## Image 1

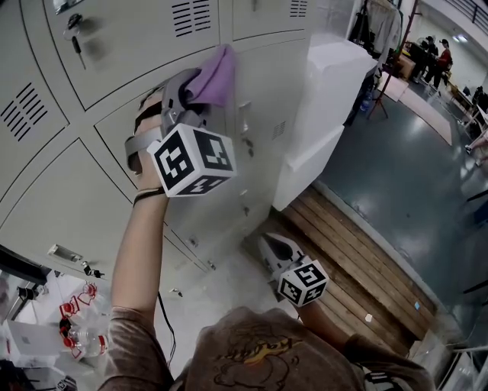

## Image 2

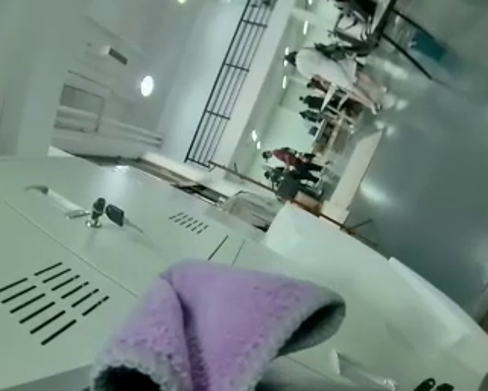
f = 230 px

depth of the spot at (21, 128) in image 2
Roughly 35.1 inches.
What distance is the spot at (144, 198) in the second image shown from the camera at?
Roughly 16.3 inches.
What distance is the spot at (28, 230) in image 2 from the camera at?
Roughly 6.1 inches.
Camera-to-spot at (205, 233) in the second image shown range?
Roughly 15.0 inches.
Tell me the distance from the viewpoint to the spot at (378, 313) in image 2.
Roughly 16.7 inches.
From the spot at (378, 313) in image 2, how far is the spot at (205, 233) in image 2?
Roughly 15.2 inches.
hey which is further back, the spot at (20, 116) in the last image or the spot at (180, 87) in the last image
The spot at (180, 87) in the last image.
